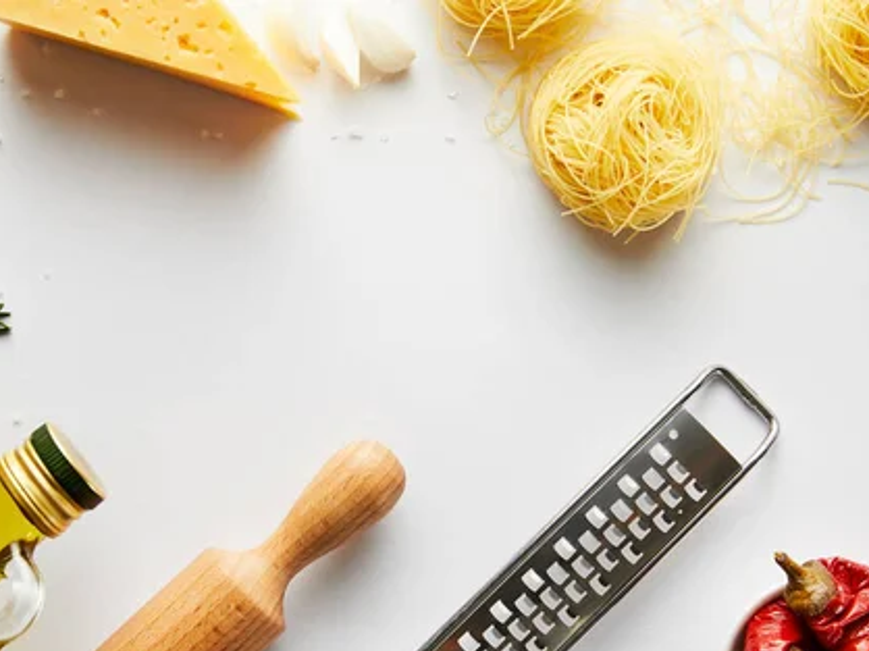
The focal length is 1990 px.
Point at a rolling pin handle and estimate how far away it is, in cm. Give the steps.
Position in the image: (337, 506)
Edges: (273, 562), (393, 454)
Apparent size = √((393 - 273)² + (562 - 454)²) = 161 px
Physical size ≈ 5.9 cm
Distance from the camera = focal length · physical size / apparent size = 1990 · 5.9 / 161 = 72.9 cm
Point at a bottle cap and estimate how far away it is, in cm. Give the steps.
Position in the image: (50, 481)
Edges: (23, 444), (77, 516)
Apparent size = √((77 - 23)² + (516 - 444)²) = 90 px
Physical size ≈ 2.9 cm
Distance from the camera = focal length · physical size / apparent size = 1990 · 2.9 / 90 = 64.1 cm
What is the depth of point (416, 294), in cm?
76.8
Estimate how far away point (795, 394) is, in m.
0.775
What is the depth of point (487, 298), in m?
0.770
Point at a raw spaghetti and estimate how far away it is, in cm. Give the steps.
Position in the image: (626, 132)
Edges: (578, 219), (676, 38)
Apparent size = √((676 - 578)² + (219 - 38)²) = 206 px
Physical size ≈ 7.7 cm
Distance from the camera = focal length · physical size / apparent size = 1990 · 7.7 / 206 = 74.4 cm
